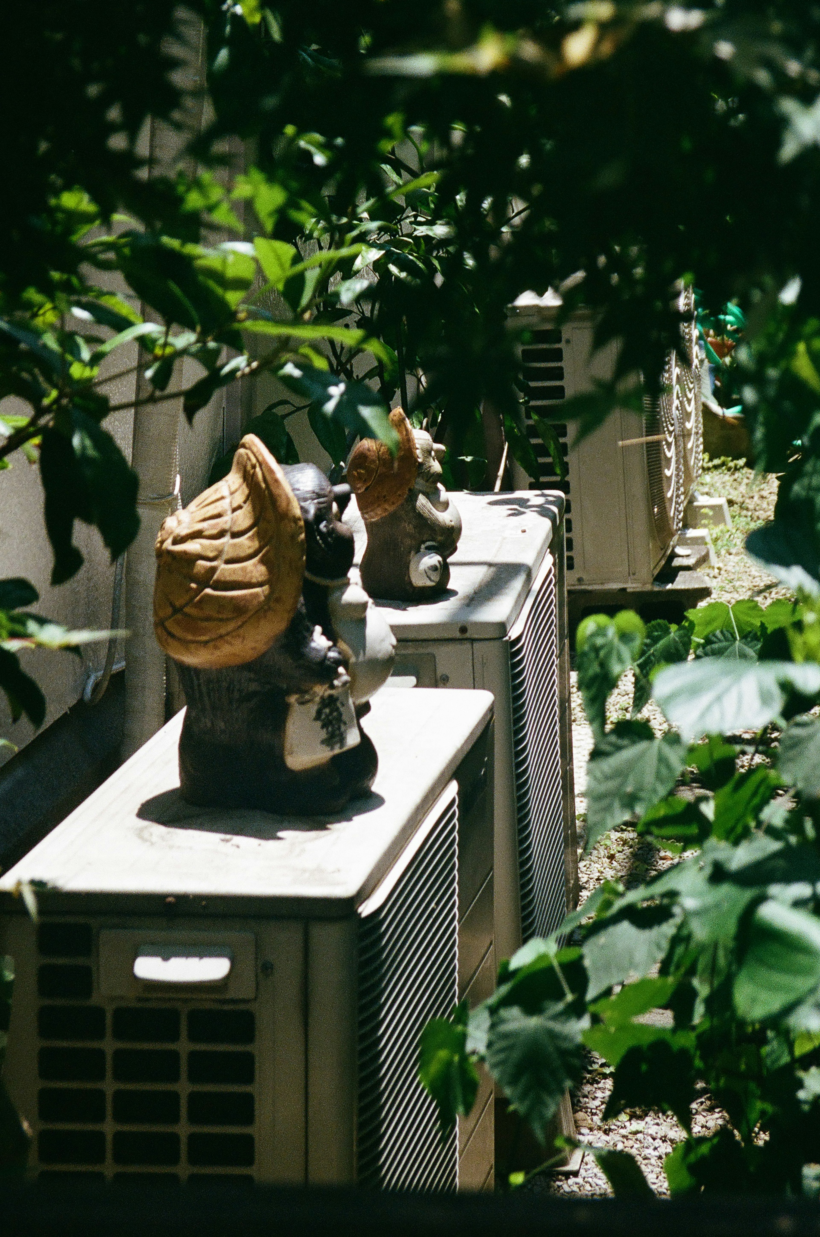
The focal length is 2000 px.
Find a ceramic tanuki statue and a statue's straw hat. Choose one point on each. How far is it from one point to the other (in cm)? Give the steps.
Ceramic tanuki statue: pixel (268, 642), depth ≈ 191.2 cm
Statue's straw hat: pixel (230, 565), depth ≈ 188.4 cm
Offset across the image ≈ 8.0 cm
Depth offset = 191.2 - 188.4 = 2.8 cm
Straight-line distance = √(offset across the image² + depth offset²) = √(8.0² + 2.8²) = 8.5 cm
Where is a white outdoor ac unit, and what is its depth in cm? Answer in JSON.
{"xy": [522, 684], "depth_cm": 248.7}
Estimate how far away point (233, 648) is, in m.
1.90
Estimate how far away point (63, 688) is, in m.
2.68
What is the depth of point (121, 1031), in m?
1.87
